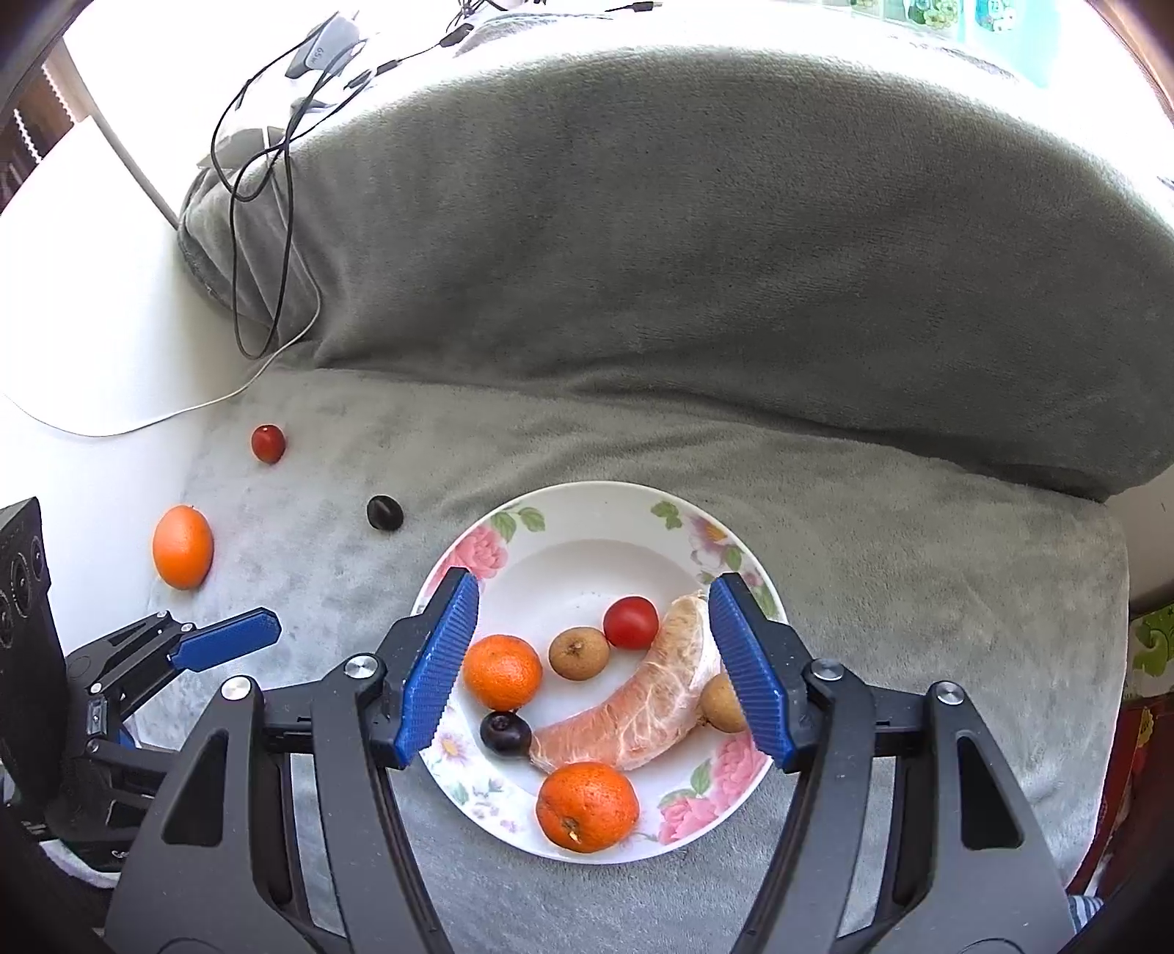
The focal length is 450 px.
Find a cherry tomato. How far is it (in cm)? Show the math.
Pixel: (629, 623)
Opposite edges: (602, 623), (659, 623)
Size in the image = 659 - 602 = 57 px
Physical size ≈ 2.5 cm
Depth = focal length * physical size / size in the image = 450 * 2.5 / 57 = 19.7 cm
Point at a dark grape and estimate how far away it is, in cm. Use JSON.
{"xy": [504, 732], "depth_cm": 17.3}
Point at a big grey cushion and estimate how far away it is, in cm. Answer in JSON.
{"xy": [698, 257], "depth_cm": 17.7}
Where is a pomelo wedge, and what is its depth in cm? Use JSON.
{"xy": [639, 715], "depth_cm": 16.8}
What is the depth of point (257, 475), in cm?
32.0
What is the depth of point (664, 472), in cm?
23.9
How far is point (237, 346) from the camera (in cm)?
38.7
